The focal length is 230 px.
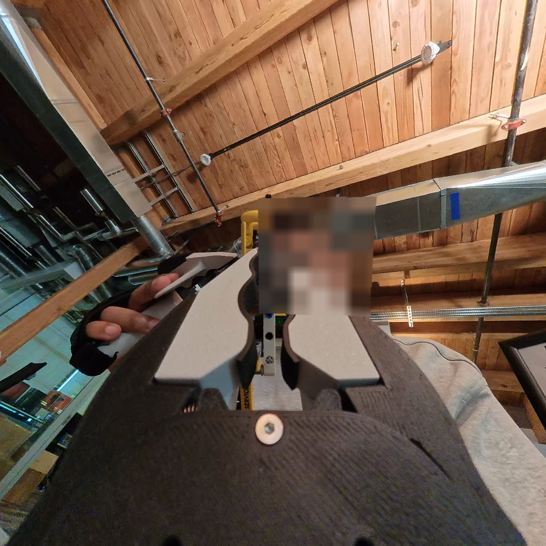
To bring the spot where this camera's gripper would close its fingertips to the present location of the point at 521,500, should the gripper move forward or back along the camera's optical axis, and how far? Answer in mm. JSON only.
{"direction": "forward", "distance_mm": 57}

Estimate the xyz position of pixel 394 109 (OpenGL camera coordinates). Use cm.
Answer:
(106.4, 143.6, -201.0)

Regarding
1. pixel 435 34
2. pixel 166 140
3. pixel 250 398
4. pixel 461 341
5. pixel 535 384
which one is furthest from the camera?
pixel 461 341

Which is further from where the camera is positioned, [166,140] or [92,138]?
[166,140]

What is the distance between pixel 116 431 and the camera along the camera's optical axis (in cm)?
5.3

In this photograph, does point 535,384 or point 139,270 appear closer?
point 535,384

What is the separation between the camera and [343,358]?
0.070 meters

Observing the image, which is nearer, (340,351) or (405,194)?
(340,351)

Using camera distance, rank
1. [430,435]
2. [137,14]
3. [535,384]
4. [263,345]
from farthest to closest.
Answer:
[137,14] > [535,384] > [263,345] > [430,435]

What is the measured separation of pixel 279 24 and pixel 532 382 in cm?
237.0

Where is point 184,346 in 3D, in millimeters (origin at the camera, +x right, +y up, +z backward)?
(-28, -23, -73)

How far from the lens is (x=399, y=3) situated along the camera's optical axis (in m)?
1.640

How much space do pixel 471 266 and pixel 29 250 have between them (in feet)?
22.122

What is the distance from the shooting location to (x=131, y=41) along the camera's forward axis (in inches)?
89.50

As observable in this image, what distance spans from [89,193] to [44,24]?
5.799ft

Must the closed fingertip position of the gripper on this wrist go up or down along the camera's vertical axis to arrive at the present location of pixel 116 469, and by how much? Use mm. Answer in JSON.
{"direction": "down", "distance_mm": 52}

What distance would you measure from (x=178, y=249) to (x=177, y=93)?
1.887 metres

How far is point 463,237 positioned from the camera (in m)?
2.516

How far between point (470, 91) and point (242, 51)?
1823mm

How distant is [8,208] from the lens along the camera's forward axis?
12.339 feet

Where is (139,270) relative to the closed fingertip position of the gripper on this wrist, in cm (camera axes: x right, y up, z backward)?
(-173.7, 1.3, -283.5)

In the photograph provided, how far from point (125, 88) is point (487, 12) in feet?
10.792

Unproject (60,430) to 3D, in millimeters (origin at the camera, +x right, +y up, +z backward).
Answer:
(-2739, -2037, -2959)

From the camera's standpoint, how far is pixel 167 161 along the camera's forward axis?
9.791 ft

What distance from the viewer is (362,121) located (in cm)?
213.0

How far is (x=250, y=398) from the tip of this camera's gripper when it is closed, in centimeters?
10.7

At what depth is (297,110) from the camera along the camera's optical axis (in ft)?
7.323
